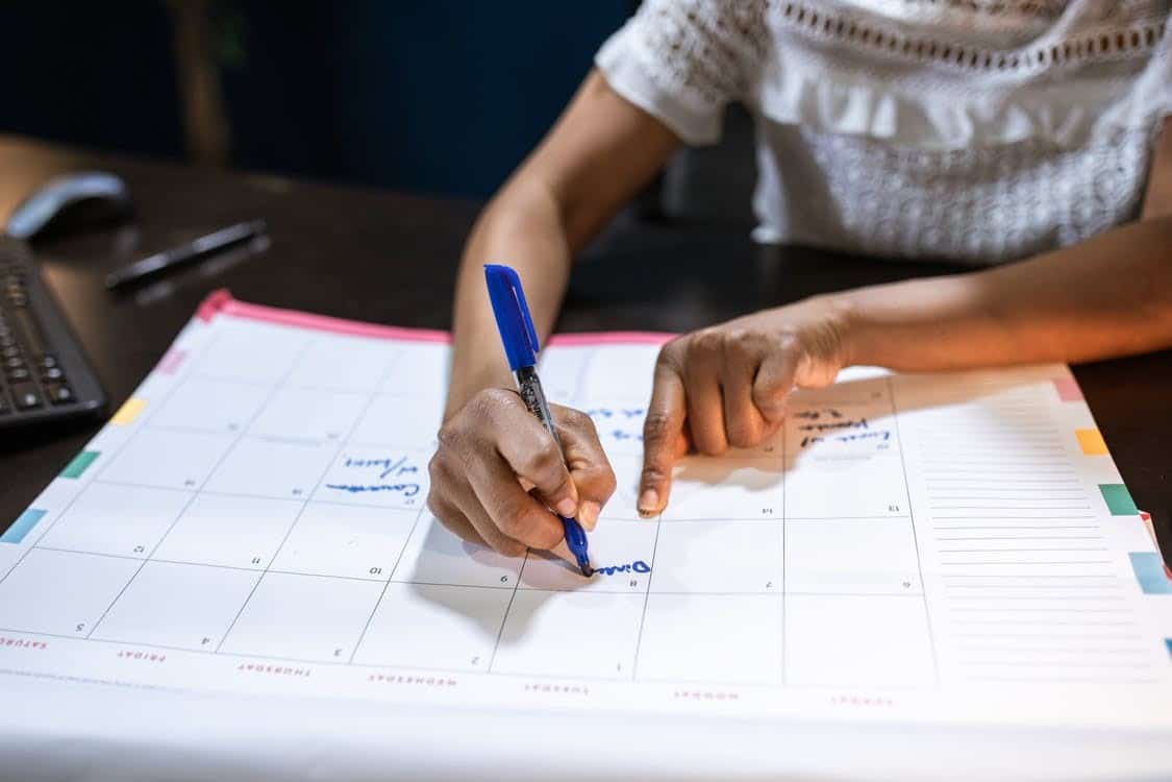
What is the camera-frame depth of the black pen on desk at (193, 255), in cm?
100.3
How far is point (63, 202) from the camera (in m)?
1.057
